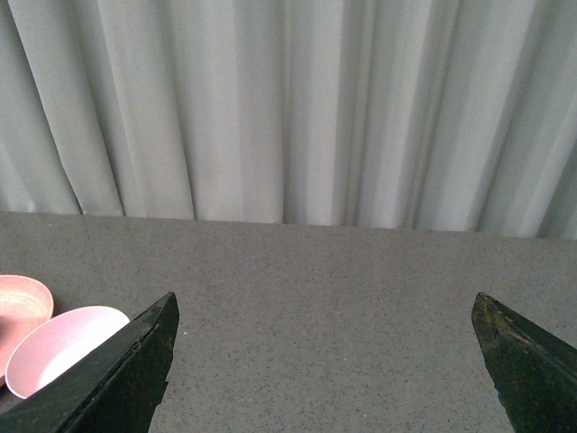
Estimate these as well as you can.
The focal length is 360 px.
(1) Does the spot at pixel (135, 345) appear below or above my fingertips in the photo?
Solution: The spot at pixel (135, 345) appears below the fingertips in the photo.
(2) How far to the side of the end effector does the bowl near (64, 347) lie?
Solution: Estimate: 10.9 in left.
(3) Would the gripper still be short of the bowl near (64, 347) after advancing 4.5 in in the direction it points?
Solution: yes
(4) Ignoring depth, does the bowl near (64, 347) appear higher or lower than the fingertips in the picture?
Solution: The bowl near (64, 347) is lower in the picture.
